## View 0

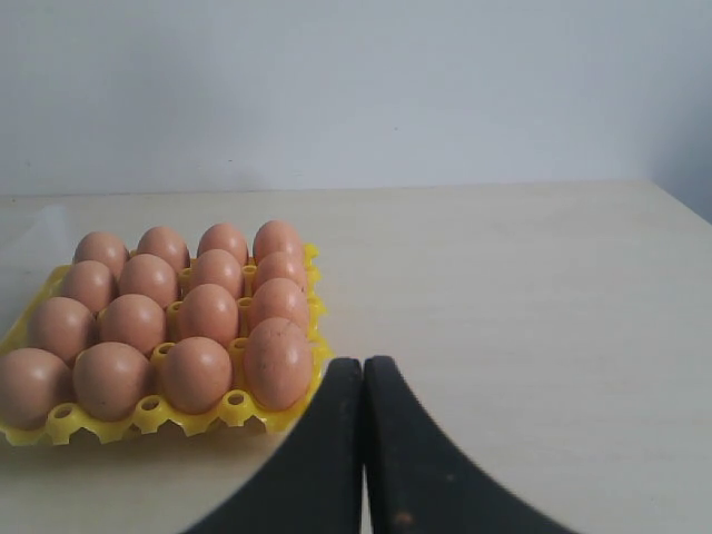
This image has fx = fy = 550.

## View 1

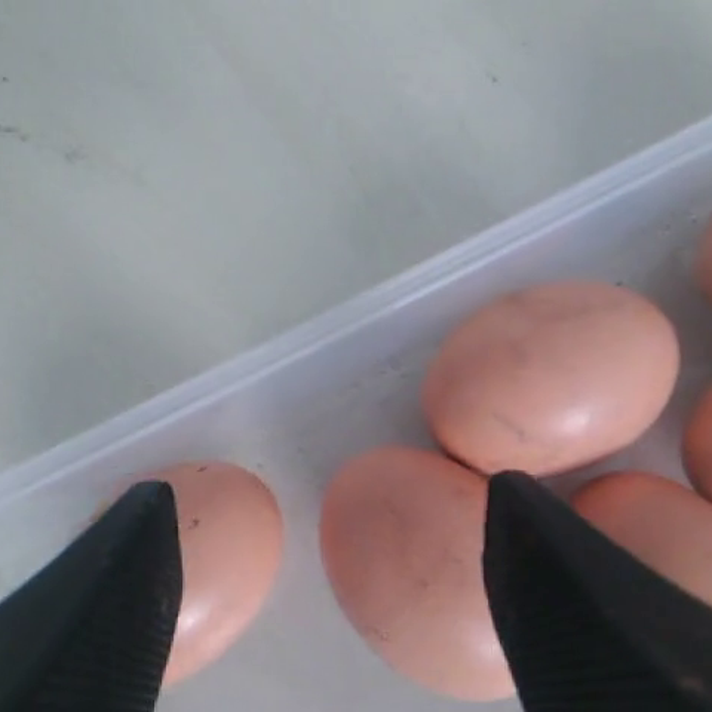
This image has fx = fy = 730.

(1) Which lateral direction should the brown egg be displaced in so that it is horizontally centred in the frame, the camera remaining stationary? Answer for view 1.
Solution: left
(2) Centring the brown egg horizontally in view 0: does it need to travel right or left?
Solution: right
